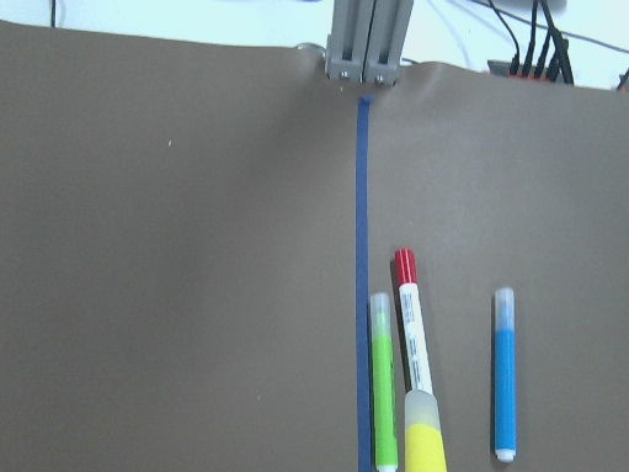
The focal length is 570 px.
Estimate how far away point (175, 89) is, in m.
0.499
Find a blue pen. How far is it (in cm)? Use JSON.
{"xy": [505, 296], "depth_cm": 47.1}
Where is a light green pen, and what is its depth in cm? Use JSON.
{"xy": [387, 459], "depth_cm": 40.4}
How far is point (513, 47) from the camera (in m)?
0.737
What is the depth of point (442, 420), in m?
0.432
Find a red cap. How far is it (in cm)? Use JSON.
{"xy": [406, 259], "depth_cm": 46.6}
